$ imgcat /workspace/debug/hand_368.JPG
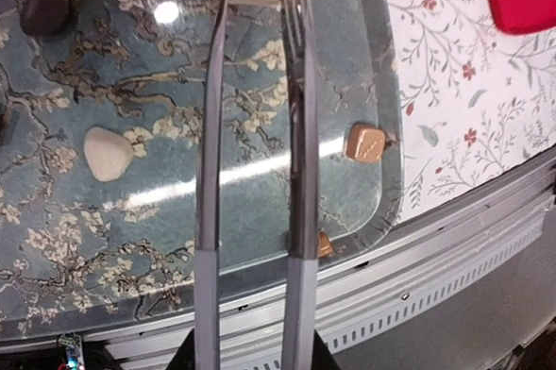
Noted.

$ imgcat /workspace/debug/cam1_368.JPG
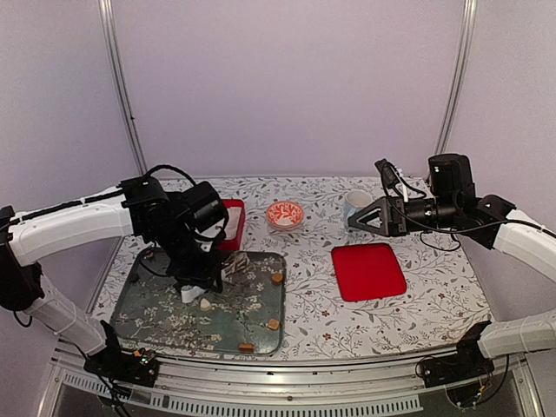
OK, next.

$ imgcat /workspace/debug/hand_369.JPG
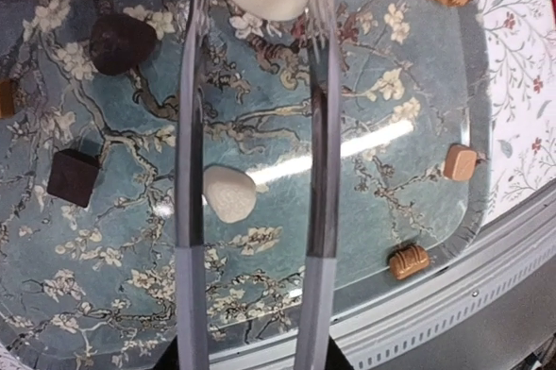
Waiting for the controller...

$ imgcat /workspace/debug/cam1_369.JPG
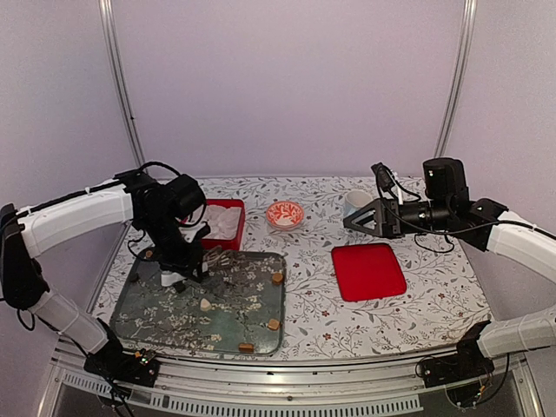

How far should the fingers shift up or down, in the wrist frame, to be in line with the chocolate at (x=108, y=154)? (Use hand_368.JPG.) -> Up by 2.4 cm
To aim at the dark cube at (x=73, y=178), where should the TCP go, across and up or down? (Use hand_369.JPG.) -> Left by 9.8 cm, up by 1.9 cm
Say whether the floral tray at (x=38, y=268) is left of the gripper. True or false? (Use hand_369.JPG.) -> True
